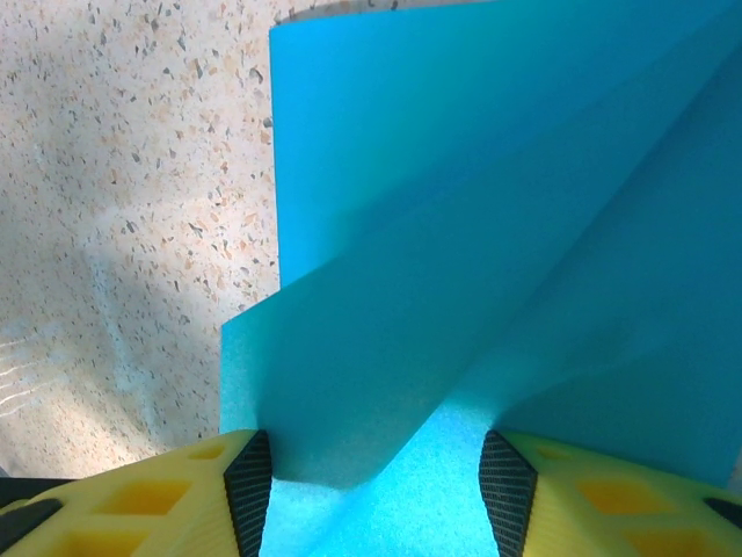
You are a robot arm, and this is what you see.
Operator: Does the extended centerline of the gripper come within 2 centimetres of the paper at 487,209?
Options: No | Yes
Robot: No
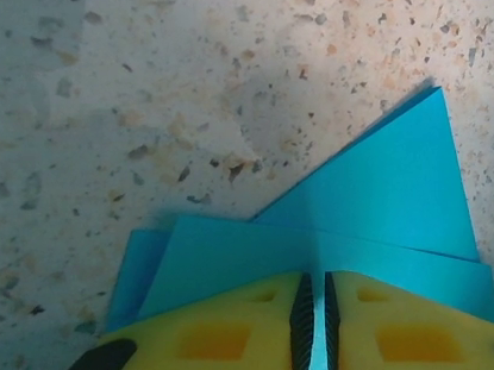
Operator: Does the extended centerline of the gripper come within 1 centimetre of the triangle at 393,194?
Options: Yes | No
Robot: No
